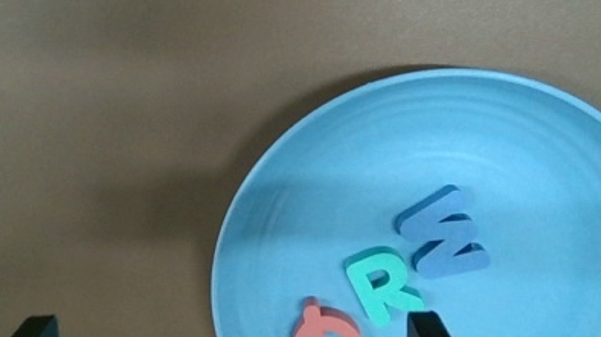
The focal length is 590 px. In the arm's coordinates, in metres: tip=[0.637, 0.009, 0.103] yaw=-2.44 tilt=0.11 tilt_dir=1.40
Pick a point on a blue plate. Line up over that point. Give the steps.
Blue plate: at (577, 313)
Going straight down, the gripper lands at: (262, 207)
Error right in the image: about 0.140 m
Error up in the image: about -0.051 m
Image right, in the arm's axes = (cos(yaw), sin(yaw)) = (cos(-2.44), sin(-2.44)) = (-0.764, -0.645)
Image up, in the arm's axes = (-sin(yaw), cos(yaw)) = (0.645, -0.764)
Move = error right * image right + error up * image up = 0.140 * (-0.764, -0.645) + (-0.051) * (0.645, -0.764) = (-0.140, -0.051) m
Target = tip + move = (0.637, 0.009) + (-0.140, -0.051) = (0.497, -0.042) m
Length of the move = sqrt((-0.140)^2 + (-0.051)^2) = 0.149 m
Lined up to begin with (within 0.02 m)? 0.149 >= 0.02, so no
